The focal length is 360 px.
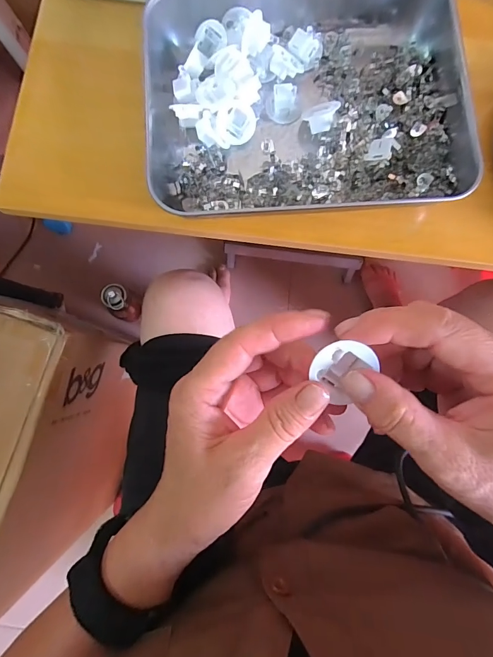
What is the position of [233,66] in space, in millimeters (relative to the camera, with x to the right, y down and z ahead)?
(-10, -220, 302)

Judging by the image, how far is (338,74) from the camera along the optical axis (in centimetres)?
32.5

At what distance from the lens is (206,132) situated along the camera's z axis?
30.2 centimetres

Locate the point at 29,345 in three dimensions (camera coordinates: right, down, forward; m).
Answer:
(-0.218, 0.018, 0.367)

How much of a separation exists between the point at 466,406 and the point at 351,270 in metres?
0.66

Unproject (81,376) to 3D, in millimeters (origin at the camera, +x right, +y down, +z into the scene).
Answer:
(-192, 56, 424)

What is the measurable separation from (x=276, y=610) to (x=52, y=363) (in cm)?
29.7

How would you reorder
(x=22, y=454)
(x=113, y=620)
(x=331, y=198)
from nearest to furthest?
(x=113, y=620), (x=331, y=198), (x=22, y=454)

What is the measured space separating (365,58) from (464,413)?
0.33 metres

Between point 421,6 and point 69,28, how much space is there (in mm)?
322

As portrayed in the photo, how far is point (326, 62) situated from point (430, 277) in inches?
21.84

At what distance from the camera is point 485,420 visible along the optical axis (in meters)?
0.15

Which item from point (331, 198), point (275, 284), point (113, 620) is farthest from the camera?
point (275, 284)

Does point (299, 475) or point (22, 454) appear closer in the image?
point (299, 475)

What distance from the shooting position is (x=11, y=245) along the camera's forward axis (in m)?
0.90

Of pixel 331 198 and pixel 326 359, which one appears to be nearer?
pixel 326 359

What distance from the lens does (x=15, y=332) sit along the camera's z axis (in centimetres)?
37.1

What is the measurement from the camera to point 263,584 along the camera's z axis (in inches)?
7.62

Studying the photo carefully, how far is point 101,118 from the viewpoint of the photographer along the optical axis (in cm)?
36.8

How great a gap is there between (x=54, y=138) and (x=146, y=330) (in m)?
0.20

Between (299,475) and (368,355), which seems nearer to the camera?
(368,355)

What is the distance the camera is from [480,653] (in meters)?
0.16

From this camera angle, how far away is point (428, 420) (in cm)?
15.6
